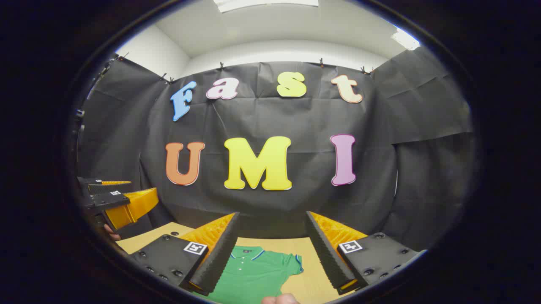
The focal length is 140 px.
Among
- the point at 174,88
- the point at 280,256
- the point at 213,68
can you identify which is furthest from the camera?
the point at 213,68

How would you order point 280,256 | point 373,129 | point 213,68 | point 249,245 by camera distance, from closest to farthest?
point 280,256 < point 249,245 < point 373,129 < point 213,68

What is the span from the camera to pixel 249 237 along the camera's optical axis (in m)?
0.633

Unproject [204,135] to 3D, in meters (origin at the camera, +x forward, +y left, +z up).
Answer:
(0.727, 0.395, 0.137)

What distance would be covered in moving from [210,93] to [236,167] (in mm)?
609

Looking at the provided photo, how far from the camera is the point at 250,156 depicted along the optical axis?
0.686 metres

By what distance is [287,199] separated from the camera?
0.642 meters

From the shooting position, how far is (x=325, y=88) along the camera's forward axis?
0.788m

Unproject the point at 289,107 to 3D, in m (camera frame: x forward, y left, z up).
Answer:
(0.755, -0.111, 0.329)

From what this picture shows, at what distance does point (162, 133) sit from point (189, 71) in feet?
2.596

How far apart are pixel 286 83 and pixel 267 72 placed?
0.590ft

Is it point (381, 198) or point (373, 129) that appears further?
point (373, 129)

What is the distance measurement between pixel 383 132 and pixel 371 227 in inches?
28.96

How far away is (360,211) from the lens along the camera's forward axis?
23.86 inches

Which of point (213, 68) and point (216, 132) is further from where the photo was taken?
point (213, 68)

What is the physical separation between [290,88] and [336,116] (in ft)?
1.183

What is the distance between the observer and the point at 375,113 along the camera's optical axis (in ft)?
2.318

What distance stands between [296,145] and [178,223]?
3.147ft

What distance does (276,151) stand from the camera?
0.688 m

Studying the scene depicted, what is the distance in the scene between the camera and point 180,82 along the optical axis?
805mm

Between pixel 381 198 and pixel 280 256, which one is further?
pixel 381 198

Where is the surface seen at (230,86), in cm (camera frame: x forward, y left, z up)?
(77.5, 27.3, 52.7)

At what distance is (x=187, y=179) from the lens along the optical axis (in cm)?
67.8
